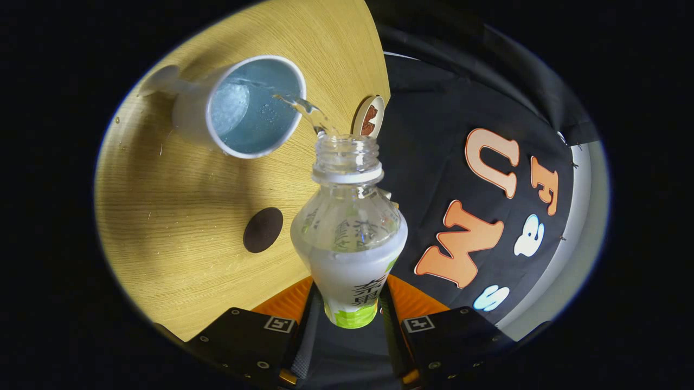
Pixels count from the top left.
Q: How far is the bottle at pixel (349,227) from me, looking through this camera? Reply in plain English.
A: The camera is 7.8 centimetres from the bottle at pixel (349,227).
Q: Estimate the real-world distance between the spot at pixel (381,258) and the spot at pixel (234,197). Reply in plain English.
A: Around 26.1 centimetres, point to point.
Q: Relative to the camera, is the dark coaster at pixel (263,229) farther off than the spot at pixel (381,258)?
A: yes
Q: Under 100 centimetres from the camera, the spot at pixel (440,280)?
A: yes
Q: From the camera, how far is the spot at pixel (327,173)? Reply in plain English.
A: 7.5 centimetres, roughly.
